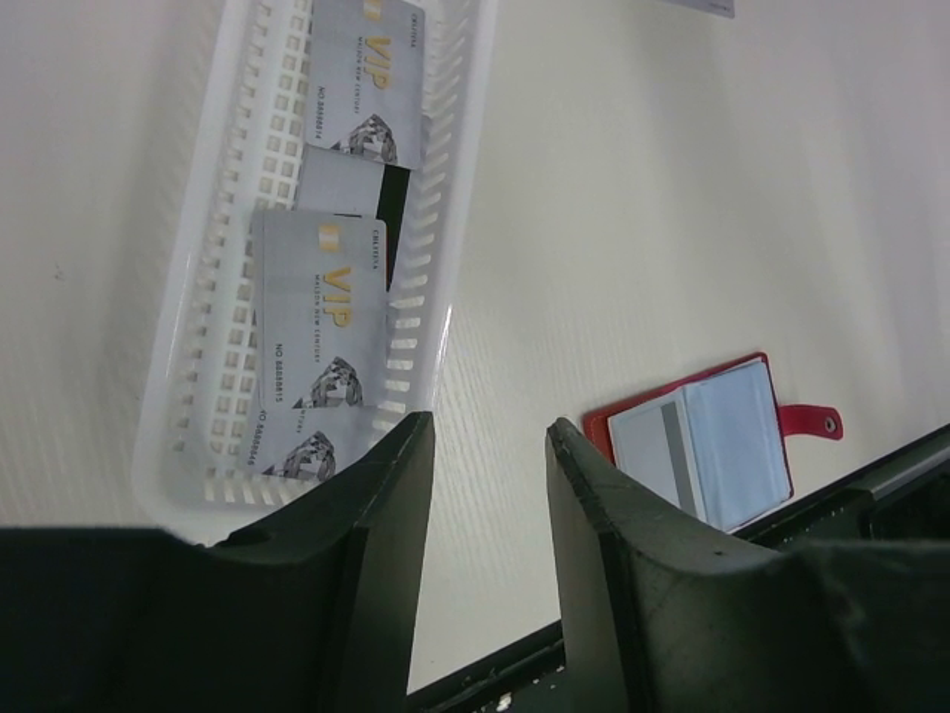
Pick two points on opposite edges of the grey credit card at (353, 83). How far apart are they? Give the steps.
Real span: about 5.4 cm
Edge pixels: (310, 82), (422, 85)
Apparent span = sqrt((422 - 310)^2 + (85 - 82)^2) = 112 px
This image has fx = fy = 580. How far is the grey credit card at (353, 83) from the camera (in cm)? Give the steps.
Distance = focal length * real span / apparent span = 580 * 5.4 / 112 = 28.0 cm
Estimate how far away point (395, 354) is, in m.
0.263
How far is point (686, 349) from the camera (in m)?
0.363
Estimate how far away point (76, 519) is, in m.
0.219
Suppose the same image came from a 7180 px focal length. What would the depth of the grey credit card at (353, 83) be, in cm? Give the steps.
Distance = focal length * real span / apparent span = 7180 * 5.4 / 112 = 346.2 cm
